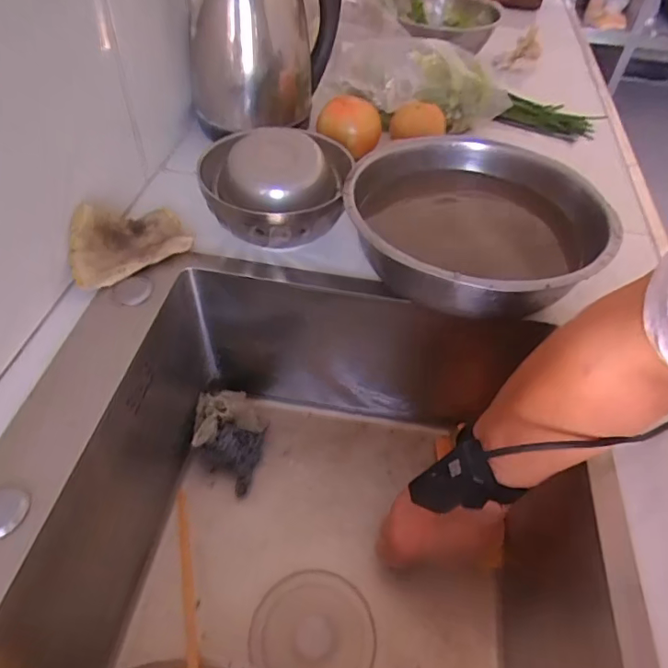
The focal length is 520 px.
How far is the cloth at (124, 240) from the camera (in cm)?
49.6
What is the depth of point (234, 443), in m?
0.540
